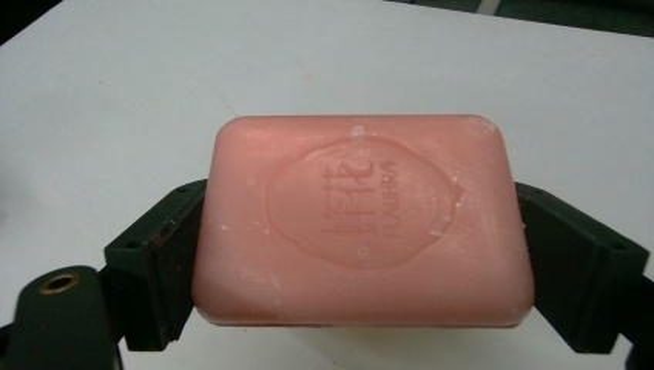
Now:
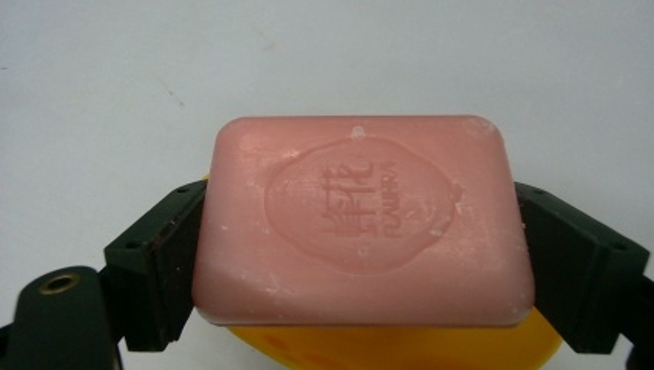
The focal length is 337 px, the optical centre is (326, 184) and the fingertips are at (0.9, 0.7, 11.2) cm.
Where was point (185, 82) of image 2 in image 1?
[240, 99]
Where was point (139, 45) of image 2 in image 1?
[206, 70]
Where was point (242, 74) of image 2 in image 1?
[286, 96]
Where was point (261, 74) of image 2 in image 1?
[300, 97]
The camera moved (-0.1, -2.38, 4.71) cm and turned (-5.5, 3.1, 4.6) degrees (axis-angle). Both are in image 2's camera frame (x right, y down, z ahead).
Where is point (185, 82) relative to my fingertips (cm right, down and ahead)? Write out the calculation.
Same point in image 1: (240, 99)
Lens distortion: small
Without the rotation = (240, 99) rotated by (5.5, -3.1, -4.6) degrees = (209, 70)
Shift in x = 209 - 185 = 24 px
Pixels from centre = 209 - 326 = -117 px
Depth = (focal length * move right - pixels from centre * move ahead) / shift = (337 * (-0.1) - (-117) * 4.71) / 24 = (-33.7 - (-551.07)) / 24 = 517.37 / 24 = 21.6 cm
Right of the camera = (x - centre x) * depth / focal length = (185 - 326) * 21.6 / 337 = -9.0 cm
Down from the camera = (y - centre y) * depth / focal length = (82 - 184) * 21.6 / 337 = -6.5 cm
From the fingertips = (right, down, depth) - fingertips = (-9.0, -6.5, 21.6) - (0.9, 0.7, 11.2) = (-9.9, -7.2, 10.4) cm
Between the fingers? no
